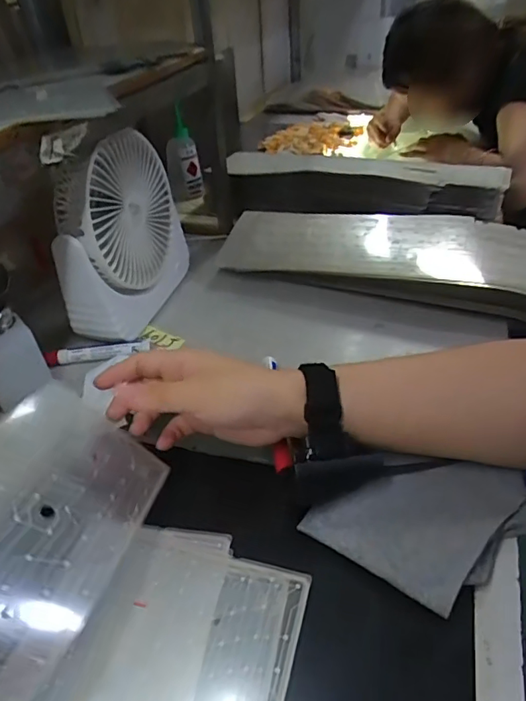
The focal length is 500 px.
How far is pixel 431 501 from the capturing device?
37.2cm

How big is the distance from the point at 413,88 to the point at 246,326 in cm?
84.1

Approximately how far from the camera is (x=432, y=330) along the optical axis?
1.812ft

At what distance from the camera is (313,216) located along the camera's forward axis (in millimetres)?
679

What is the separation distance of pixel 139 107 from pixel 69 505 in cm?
54.5

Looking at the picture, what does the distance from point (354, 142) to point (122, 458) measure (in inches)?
43.54

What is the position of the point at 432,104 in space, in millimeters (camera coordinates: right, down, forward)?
(394, -571, 1169)

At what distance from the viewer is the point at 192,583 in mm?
338

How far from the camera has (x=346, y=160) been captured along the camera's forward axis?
0.797 meters

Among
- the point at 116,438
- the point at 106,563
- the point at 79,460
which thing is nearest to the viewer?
the point at 106,563

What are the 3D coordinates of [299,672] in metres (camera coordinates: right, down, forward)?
(0.021, 0.187, 0.293)

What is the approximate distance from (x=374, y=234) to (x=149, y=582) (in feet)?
1.533

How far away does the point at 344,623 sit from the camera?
31.1 cm

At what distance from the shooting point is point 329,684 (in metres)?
0.288

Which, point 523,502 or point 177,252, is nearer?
point 523,502

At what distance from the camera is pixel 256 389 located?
36.8cm

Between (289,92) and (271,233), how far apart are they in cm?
106.4

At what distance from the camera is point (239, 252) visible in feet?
2.145

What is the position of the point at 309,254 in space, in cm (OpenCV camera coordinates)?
(5.5, -11.5, 60.6)

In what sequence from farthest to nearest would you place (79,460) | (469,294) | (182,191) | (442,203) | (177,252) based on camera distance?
1. (182,191)
2. (442,203)
3. (177,252)
4. (469,294)
5. (79,460)

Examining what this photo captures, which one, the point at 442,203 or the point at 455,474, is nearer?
the point at 455,474

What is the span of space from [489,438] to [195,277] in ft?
1.417

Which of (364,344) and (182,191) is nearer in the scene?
(364,344)
